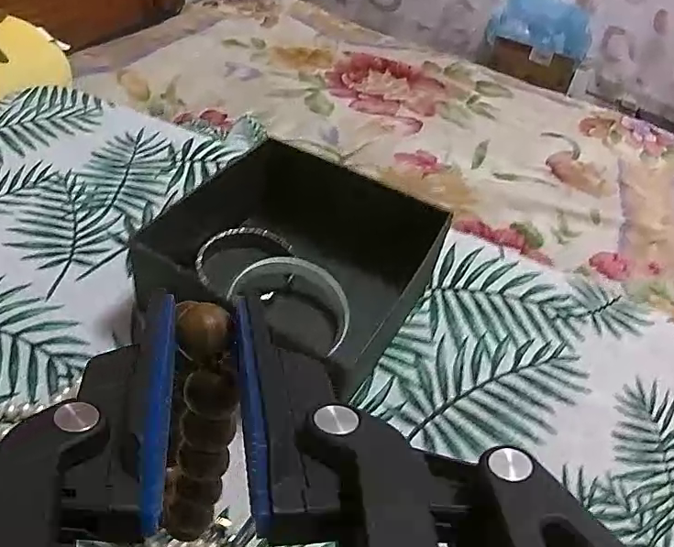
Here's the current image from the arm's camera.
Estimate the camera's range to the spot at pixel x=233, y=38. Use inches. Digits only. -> 47.8
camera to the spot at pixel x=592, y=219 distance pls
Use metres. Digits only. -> 0.953
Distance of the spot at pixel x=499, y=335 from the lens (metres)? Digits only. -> 0.335
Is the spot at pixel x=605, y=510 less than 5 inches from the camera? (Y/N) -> N
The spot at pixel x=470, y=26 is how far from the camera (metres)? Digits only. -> 1.960
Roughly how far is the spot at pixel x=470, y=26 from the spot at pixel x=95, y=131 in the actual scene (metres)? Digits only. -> 1.878
